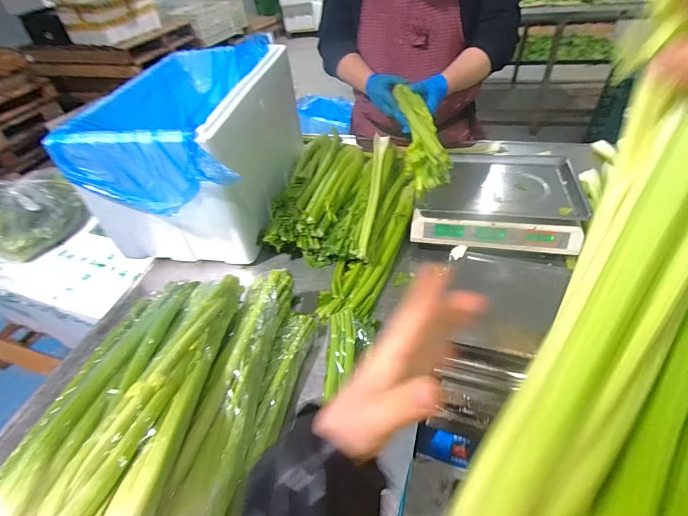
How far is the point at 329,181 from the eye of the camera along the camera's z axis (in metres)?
0.897

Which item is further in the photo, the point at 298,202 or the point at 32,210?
the point at 32,210

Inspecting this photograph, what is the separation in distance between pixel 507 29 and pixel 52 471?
116.3 centimetres

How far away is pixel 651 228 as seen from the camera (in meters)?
0.147

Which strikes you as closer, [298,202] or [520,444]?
[520,444]

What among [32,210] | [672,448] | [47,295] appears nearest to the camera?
[672,448]

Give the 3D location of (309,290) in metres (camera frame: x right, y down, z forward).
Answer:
(-0.073, 0.070, 0.785)

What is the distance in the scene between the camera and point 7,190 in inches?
51.59

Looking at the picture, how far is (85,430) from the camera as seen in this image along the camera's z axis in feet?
1.467

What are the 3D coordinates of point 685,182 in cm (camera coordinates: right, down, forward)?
(12.9, -2.9, 13.9)

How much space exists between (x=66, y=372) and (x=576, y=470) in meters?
0.817

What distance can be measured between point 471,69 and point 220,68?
645 millimetres

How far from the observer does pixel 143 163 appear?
2.138ft

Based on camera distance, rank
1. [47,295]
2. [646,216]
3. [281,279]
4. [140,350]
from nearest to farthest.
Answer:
1. [646,216]
2. [140,350]
3. [281,279]
4. [47,295]

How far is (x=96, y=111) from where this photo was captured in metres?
0.762

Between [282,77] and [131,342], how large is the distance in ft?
2.262

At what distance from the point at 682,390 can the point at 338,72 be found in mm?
1057

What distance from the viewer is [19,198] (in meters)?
1.319

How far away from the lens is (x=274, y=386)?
0.576 meters

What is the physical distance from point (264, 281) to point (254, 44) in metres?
0.641

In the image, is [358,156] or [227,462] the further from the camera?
[358,156]

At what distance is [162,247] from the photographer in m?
0.827

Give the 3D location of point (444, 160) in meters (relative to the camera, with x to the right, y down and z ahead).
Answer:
(0.169, -0.165, 0.621)
